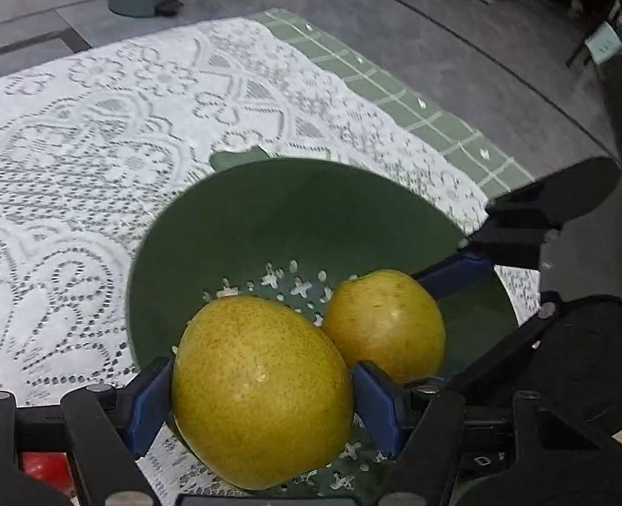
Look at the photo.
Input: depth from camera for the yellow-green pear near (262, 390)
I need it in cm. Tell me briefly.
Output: 12.2 cm.
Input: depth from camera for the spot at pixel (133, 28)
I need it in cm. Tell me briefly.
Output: 132.3 cm.
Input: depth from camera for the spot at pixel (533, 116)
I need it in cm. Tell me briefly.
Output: 168.1 cm.
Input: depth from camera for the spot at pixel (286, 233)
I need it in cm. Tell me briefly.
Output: 29.3 cm.
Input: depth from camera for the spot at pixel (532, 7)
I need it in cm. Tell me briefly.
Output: 330.0 cm.
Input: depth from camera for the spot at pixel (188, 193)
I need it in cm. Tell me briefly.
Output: 22.9 cm.
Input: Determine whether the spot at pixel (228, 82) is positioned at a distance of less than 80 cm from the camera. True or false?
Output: True
